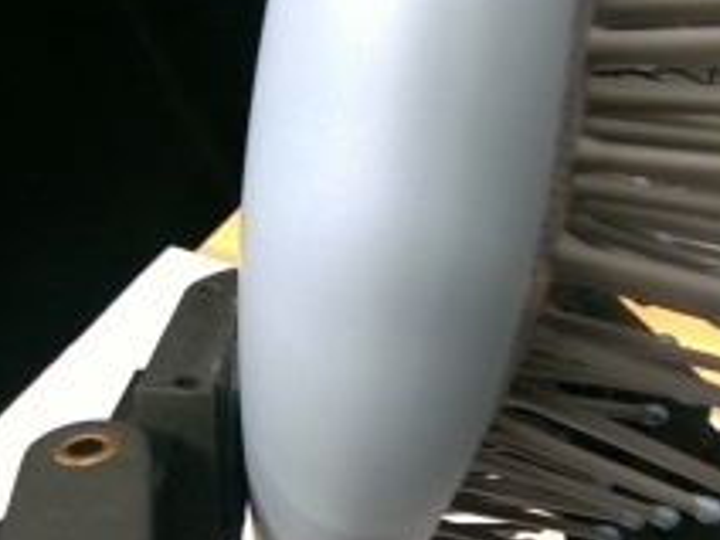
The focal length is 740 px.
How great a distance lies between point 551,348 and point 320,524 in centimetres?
2.7

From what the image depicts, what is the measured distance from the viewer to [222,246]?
622 millimetres

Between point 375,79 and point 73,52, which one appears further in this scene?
point 73,52

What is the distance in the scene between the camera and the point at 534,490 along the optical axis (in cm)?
8.1

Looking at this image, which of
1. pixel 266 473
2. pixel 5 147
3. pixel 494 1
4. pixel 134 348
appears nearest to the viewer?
pixel 494 1

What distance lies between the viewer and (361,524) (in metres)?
0.07

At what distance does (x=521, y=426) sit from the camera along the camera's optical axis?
74 millimetres

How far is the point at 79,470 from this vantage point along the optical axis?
2.69 inches

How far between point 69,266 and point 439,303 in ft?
4.13

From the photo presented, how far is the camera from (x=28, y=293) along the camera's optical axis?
3.790ft

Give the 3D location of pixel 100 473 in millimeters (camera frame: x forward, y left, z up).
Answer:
(68, 24, -19)

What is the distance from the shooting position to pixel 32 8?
1.09 metres

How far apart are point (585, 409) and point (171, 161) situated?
1.36 meters

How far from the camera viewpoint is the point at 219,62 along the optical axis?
4.594ft

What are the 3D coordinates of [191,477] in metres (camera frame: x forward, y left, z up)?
(0.077, 0.018, -0.022)

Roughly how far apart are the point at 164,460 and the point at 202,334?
0.67 inches

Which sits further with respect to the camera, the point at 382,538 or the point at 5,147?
the point at 5,147

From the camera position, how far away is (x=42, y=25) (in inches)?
43.53

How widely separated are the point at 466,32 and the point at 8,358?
4.062ft

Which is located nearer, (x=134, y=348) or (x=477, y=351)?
(x=477, y=351)

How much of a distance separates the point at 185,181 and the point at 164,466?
137.0 cm

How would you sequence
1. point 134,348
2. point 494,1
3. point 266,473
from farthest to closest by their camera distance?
point 134,348, point 266,473, point 494,1

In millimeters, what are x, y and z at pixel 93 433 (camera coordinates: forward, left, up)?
(74, 27, -17)
